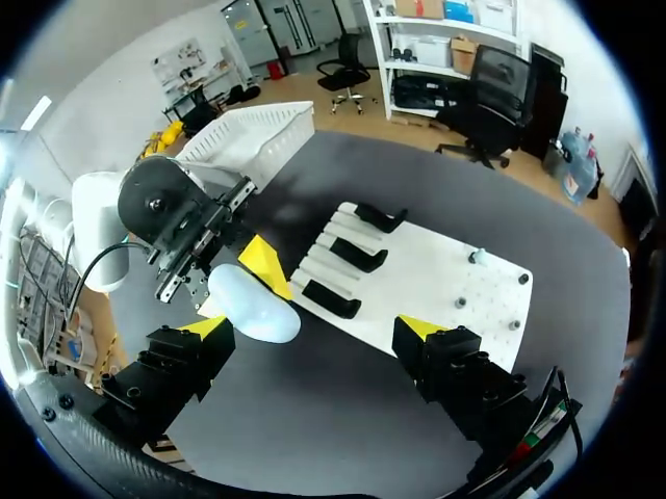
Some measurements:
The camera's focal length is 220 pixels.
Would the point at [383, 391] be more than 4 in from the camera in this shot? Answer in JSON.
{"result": true}
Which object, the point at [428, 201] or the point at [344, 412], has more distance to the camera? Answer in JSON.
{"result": "point at [428, 201]"}
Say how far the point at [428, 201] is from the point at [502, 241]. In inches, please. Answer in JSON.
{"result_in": 5.0}
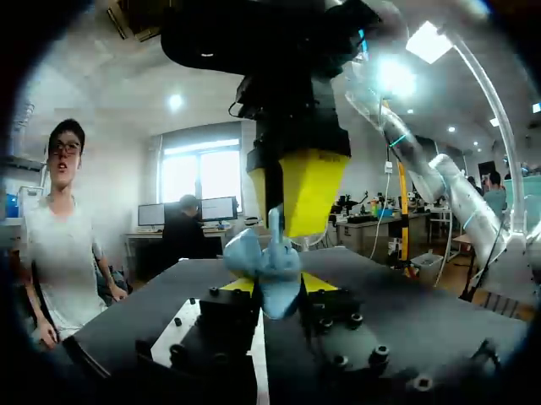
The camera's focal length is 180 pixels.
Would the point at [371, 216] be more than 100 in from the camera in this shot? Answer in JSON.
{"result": false}
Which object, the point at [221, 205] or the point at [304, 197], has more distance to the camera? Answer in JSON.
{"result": "point at [221, 205]"}
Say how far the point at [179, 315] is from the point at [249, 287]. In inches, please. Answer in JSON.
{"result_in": 10.3}
